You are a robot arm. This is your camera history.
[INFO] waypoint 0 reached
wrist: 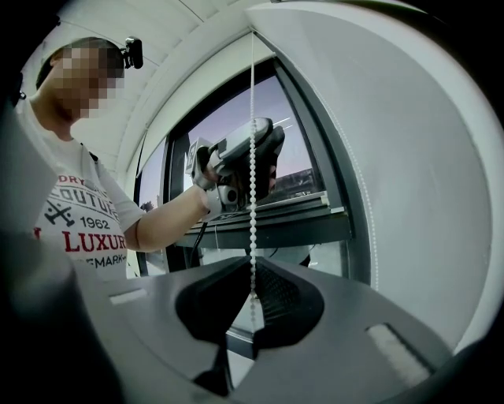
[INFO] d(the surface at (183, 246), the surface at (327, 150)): 72.5 cm
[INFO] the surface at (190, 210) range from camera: 22.7 cm
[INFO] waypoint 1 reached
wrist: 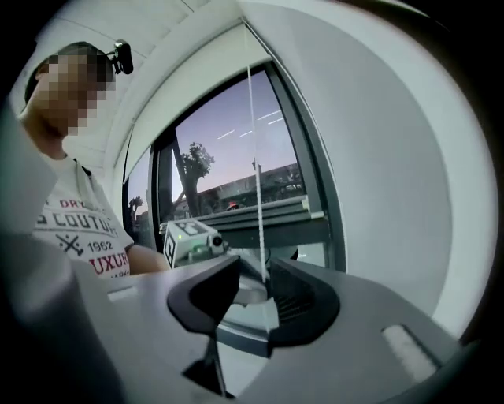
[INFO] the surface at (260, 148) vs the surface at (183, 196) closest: the surface at (260, 148)
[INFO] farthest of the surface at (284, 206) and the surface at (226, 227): the surface at (226, 227)
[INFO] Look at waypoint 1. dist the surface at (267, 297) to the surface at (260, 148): 40.2 cm
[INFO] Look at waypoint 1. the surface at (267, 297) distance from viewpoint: 10.8 cm
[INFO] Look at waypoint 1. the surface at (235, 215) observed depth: 38.6 cm
